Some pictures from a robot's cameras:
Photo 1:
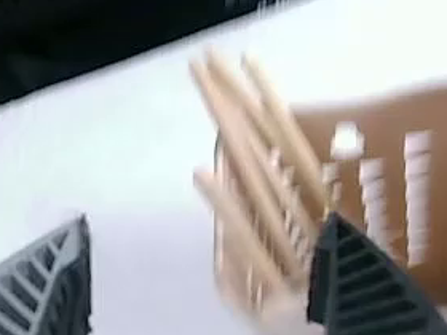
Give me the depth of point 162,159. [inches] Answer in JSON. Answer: {"value_in": 17.3}
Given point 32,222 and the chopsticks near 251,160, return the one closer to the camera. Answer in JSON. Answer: {"value": "chopsticks near 251,160"}
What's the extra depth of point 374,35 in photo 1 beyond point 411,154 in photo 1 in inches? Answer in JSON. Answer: {"value_in": 7.1}
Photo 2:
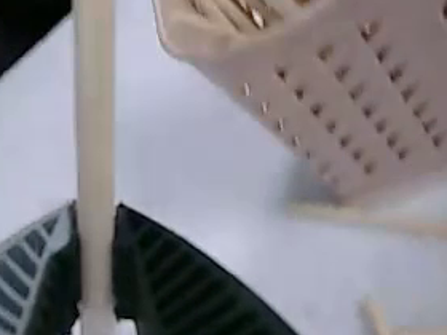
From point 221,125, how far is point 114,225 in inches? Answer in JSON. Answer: {"value_in": 11.7}
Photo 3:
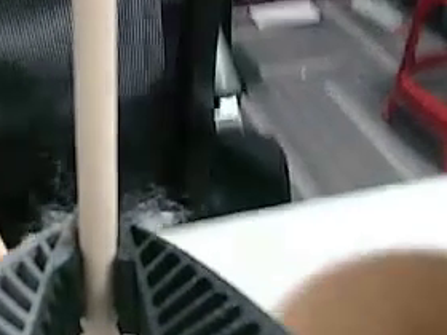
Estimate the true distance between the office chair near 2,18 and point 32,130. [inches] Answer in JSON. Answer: {"value_in": 5.0}
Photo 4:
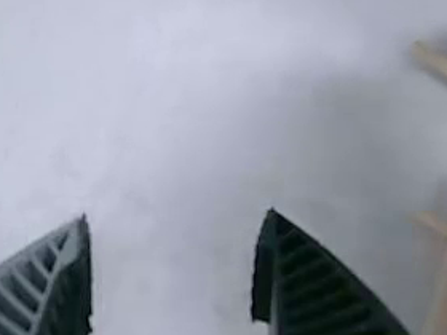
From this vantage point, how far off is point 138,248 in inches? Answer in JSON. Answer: {"value_in": 9.0}
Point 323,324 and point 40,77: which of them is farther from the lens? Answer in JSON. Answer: {"value": "point 40,77"}
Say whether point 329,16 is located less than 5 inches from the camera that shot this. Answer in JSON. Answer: {"value": false}
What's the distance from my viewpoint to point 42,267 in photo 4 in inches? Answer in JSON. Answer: {"value_in": 4.5}
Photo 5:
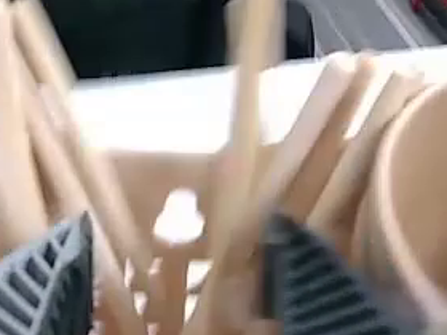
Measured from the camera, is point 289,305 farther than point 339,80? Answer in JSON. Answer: {"value": false}
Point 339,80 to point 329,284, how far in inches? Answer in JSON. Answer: {"value_in": 2.0}
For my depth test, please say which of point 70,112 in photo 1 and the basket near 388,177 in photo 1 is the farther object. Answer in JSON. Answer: {"value": "point 70,112 in photo 1"}
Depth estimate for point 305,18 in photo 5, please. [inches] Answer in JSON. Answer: {"value_in": 33.3}
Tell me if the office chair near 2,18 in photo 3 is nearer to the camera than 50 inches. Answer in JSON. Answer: {"value": true}
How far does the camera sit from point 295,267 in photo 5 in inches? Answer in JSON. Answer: {"value_in": 4.6}
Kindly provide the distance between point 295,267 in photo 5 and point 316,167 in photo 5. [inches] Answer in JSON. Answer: {"value_in": 1.8}
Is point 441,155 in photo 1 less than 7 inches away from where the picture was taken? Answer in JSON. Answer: {"value": false}
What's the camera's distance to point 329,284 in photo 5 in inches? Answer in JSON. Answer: {"value_in": 4.4}
